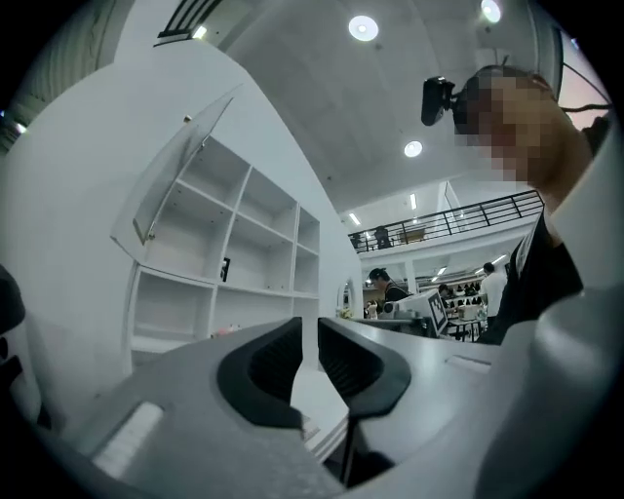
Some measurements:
From the camera, how far is pixel <338, 223>? Answer: 2.328 meters
From the camera, how far is pixel <319, 228>? Answer: 1.197 meters
From the camera, how far is pixel <187, 336>? Answer: 0.490 meters
From the camera, how far is pixel <375, 164>? Answer: 4.649 meters
